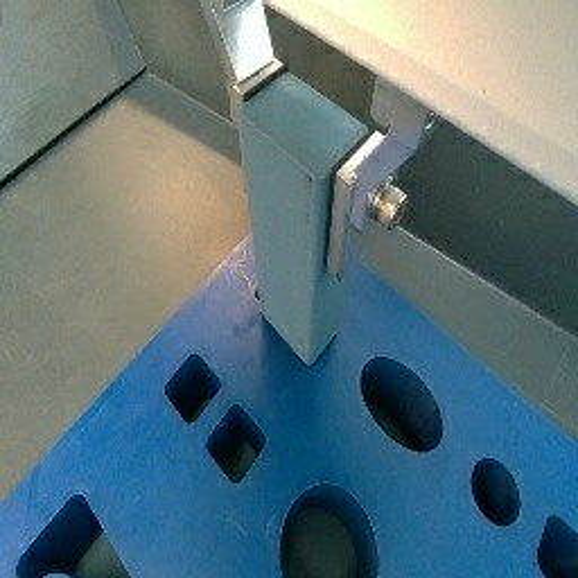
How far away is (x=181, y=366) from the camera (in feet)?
0.623

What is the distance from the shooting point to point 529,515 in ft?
0.524

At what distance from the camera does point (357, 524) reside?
176mm

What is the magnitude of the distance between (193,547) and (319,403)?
77 millimetres

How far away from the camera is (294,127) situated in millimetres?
114

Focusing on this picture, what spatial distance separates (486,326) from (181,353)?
0.218 meters

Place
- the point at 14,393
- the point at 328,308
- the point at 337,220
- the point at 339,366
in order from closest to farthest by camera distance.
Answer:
1. the point at 337,220
2. the point at 328,308
3. the point at 339,366
4. the point at 14,393

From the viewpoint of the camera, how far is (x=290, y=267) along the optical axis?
0.143 meters

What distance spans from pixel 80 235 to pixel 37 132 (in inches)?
4.27

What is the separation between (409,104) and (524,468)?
0.497 feet

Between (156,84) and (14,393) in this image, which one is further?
(156,84)

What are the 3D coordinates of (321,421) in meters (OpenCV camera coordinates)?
(0.020, 0.050, 0.178)

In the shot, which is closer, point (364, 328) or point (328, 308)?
point (328, 308)

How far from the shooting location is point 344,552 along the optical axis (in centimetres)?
19.3

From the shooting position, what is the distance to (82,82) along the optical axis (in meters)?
0.355

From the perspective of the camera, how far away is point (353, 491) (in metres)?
0.164

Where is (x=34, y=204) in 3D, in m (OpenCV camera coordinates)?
(-0.217, -0.055, 0.305)

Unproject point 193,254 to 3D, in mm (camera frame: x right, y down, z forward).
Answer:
(-72, -21, 284)

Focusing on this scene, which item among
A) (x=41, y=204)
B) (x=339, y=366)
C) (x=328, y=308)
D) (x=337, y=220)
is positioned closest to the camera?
(x=337, y=220)

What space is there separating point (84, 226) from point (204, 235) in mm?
102

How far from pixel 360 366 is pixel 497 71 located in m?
0.140

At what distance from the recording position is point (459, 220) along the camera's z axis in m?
0.270

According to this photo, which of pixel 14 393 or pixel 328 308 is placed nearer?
pixel 328 308
